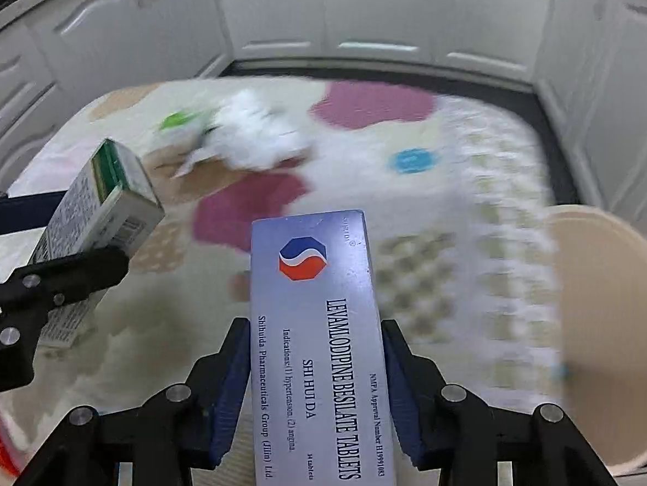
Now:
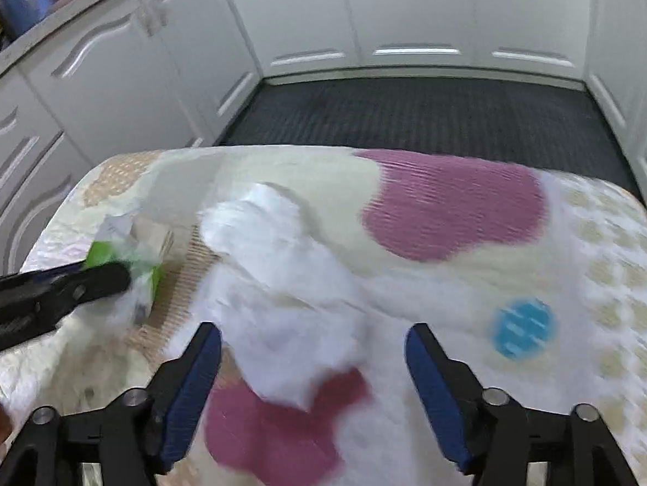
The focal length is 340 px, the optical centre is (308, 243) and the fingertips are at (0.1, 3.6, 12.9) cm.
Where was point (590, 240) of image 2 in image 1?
[470, 126]
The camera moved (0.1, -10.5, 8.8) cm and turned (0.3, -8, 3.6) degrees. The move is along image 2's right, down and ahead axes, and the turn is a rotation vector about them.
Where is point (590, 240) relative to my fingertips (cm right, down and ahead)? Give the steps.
In image 1: (470, 126)
Lens distortion: too large to triangulate
Depth by eye: about 14.3 cm
Right of the camera: about 16.0 cm
Down from the camera: about -0.1 cm
Offset = (right, down, depth) - fingertips = (16.0, -0.1, 14.3) - (0.1, 3.6, 12.9) = (15.9, -3.7, 1.4) cm
Is that point where the fingertips would close? no
